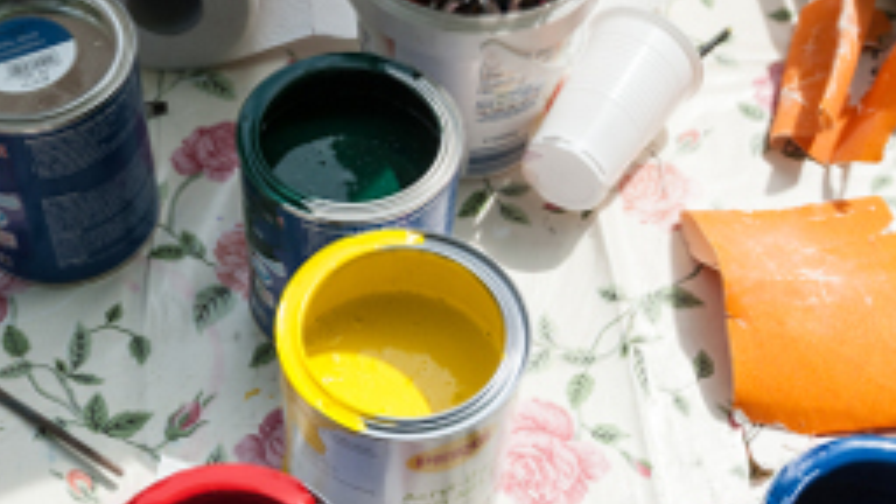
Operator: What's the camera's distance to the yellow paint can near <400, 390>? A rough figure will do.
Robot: The camera is 27 inches from the yellow paint can near <400, 390>.
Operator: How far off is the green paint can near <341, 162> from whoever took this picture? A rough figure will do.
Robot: Estimated at 30 inches.
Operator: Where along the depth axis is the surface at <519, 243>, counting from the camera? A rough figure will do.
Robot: The camera is 33 inches from the surface at <519, 243>.
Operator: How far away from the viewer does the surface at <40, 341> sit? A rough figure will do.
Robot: I'd say 32 inches.
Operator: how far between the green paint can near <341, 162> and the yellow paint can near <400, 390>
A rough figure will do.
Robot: Just about 5 inches.
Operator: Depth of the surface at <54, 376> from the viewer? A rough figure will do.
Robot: 31 inches, roughly.
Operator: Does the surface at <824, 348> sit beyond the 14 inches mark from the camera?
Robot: yep
